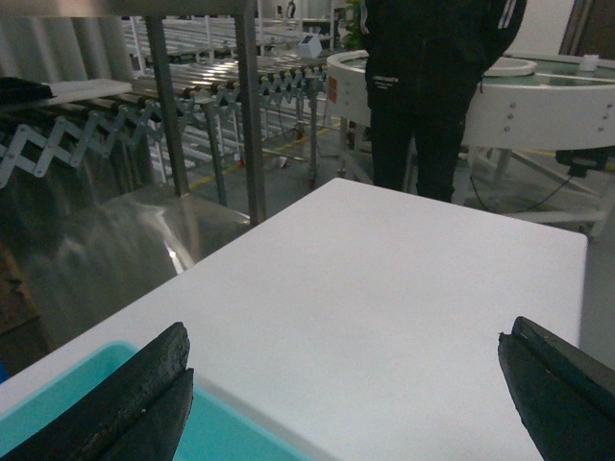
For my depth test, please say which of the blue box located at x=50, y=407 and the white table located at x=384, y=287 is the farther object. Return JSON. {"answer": "white table"}
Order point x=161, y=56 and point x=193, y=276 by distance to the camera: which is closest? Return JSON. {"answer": "point x=193, y=276"}
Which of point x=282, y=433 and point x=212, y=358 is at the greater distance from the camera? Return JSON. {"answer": "point x=212, y=358"}
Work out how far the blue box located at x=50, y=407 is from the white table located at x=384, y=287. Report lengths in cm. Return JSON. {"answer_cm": 38.8}
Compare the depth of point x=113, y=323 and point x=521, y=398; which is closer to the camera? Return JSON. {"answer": "point x=521, y=398"}
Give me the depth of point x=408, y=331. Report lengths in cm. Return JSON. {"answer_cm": 46.1}
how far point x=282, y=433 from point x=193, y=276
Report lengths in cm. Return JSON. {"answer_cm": 28.2}
